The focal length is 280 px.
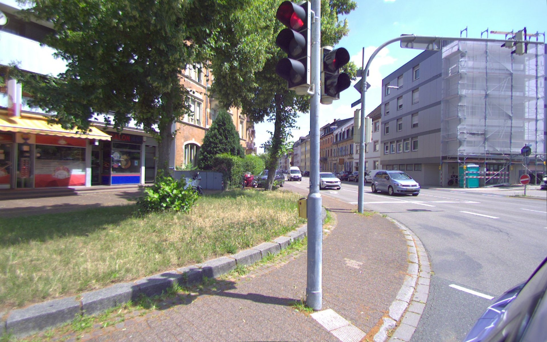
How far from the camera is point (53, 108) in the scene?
518cm

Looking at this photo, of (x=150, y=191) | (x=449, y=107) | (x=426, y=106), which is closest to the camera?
(x=150, y=191)

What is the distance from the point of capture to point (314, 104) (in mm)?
3039

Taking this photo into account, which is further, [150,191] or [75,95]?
[150,191]

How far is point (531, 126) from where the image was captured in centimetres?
2669

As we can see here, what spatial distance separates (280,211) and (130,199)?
381 centimetres

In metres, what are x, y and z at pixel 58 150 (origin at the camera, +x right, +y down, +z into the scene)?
(-12.32, -0.94, 16.50)

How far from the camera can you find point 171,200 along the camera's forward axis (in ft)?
23.5

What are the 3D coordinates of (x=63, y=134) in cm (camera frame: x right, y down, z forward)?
(-902, -138, 1234)

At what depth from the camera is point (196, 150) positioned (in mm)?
23333

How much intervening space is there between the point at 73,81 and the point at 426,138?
33543mm

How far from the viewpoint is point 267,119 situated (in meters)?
14.3

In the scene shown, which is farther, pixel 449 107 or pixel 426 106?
pixel 426 106

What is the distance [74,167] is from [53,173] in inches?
40.6

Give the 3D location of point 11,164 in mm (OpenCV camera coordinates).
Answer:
(-11969, -153, 13111)

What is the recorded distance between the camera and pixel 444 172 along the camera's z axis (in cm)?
2891

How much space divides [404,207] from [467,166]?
19192 mm

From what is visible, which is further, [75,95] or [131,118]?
[131,118]

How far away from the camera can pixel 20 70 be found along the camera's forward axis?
191 inches

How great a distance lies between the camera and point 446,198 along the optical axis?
15725 mm

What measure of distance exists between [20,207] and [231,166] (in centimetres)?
1111

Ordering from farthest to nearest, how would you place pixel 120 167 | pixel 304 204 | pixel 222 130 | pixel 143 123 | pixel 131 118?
pixel 222 130, pixel 120 167, pixel 143 123, pixel 304 204, pixel 131 118

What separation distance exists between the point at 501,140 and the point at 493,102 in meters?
3.48
